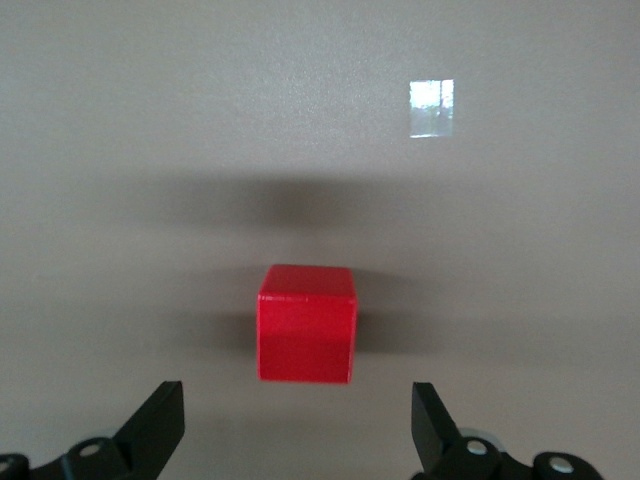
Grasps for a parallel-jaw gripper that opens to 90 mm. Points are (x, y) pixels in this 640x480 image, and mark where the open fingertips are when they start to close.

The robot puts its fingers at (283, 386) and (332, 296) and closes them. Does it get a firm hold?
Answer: No

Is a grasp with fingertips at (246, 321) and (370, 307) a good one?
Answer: Yes

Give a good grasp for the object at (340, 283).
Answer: [[246, 313], [369, 316]]

